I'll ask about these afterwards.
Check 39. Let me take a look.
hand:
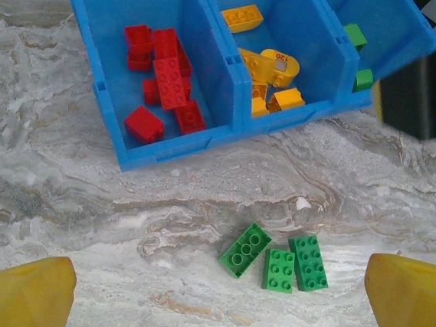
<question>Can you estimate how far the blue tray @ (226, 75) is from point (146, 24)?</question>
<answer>7.0 in</answer>
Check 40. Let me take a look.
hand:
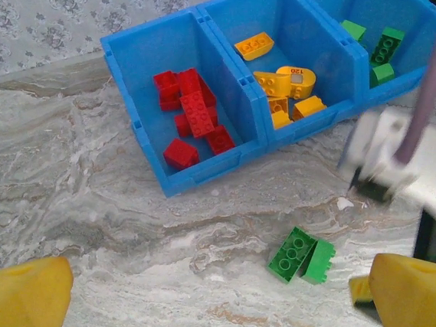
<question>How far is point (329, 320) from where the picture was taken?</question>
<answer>14.0 in</answer>
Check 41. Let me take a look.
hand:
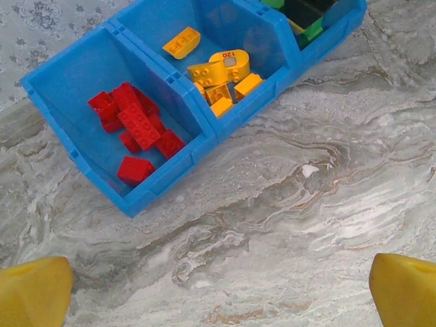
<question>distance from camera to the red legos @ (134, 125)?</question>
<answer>16.3 in</answer>
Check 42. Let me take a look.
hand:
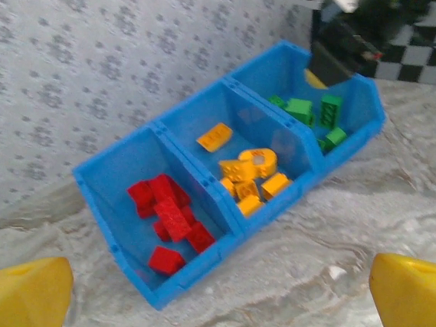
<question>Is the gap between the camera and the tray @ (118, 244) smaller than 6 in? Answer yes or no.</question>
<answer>no</answer>
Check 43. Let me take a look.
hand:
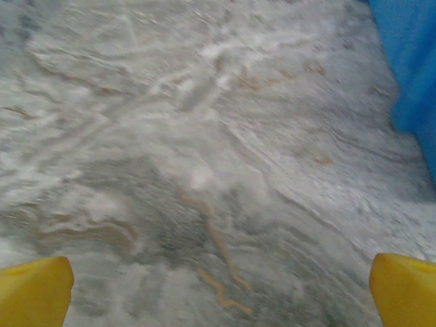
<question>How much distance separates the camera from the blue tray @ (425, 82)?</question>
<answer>5.3 in</answer>
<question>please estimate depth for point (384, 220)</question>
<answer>5.5 in</answer>
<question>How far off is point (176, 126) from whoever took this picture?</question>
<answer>7.2 in</answer>
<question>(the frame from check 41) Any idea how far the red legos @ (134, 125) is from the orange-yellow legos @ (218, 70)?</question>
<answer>5.9 in</answer>
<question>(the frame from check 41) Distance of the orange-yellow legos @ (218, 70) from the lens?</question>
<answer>17.8 in</answer>
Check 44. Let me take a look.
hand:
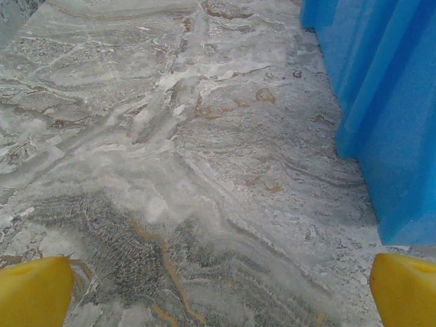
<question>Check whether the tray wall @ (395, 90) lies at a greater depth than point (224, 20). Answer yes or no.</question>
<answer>no</answer>
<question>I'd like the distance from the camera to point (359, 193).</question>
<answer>6.5 in</answer>
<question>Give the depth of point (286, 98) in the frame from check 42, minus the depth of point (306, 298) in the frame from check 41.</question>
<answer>11.6 in</answer>
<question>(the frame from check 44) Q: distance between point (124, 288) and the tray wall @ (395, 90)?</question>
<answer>5.8 in</answer>
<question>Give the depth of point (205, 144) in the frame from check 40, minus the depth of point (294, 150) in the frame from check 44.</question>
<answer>11.1 in</answer>
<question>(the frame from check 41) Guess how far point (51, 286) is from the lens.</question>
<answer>3.3 in</answer>
